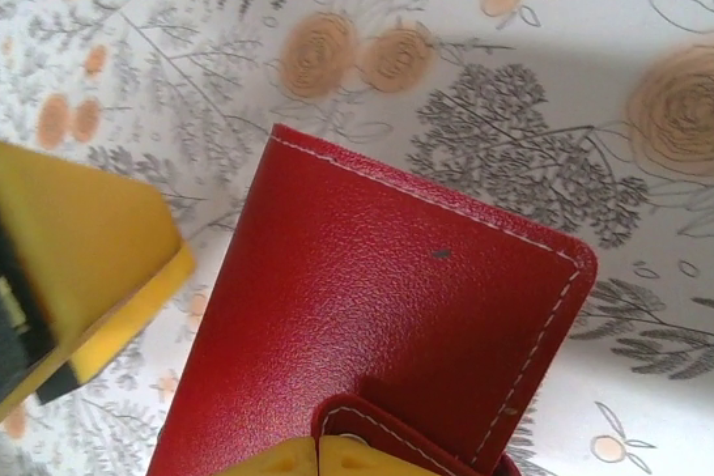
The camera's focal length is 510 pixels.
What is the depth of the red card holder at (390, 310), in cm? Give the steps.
True size ≈ 6.7 cm
Edges: (207, 312), (516, 424)
Size in pixels = √((516 - 207)² + (424 - 312)²) = 329 px
Depth = focal length × true size / size in pixels = 510 × 6.7 / 329 = 10.4 cm
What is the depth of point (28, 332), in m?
0.074
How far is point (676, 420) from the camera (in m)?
0.144
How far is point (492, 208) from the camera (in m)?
0.087
